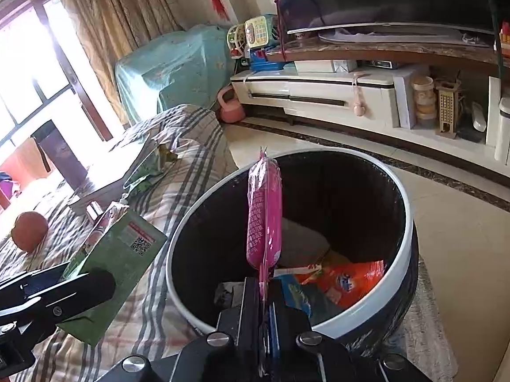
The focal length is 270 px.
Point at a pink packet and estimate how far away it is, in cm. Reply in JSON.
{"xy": [264, 240], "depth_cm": 11.1}
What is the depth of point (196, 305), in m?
0.21
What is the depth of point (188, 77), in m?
1.61
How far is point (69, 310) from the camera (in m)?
0.11
